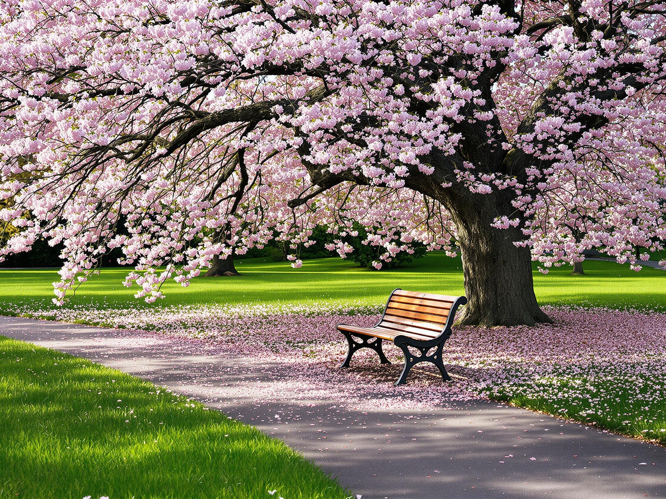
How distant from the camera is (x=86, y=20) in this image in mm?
8586

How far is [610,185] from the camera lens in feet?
33.9

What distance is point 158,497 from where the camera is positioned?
159 inches

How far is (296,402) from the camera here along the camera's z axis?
6.70 metres

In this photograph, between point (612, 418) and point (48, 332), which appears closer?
point (612, 418)

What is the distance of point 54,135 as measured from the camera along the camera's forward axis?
10.1 metres

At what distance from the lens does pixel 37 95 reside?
8508 millimetres

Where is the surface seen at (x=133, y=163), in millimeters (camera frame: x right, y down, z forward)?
(-3560, -1533, 11262)

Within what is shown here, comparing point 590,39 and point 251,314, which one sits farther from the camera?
point 251,314

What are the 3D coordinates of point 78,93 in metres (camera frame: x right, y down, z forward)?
(-3.46, -2.13, 8.56)

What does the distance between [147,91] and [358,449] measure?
16.8 ft

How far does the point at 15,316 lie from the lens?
15.8m

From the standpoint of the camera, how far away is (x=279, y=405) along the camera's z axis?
21.6 ft

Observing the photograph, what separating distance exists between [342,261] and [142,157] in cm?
4456

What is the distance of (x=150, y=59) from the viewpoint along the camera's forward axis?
25.9 feet

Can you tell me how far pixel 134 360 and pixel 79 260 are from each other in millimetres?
1668

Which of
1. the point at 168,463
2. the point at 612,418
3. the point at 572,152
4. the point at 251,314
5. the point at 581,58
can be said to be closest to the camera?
the point at 168,463

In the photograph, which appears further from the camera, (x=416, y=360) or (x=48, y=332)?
(x=48, y=332)

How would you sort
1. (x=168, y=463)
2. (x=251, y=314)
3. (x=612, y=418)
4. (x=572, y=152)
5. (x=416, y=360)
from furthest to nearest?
(x=251, y=314), (x=572, y=152), (x=416, y=360), (x=612, y=418), (x=168, y=463)

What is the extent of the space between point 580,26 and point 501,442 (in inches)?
330

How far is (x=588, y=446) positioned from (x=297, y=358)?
16.4 feet

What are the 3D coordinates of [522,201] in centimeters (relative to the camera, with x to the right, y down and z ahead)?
(318, -80, 1077)

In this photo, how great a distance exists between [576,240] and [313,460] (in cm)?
1004
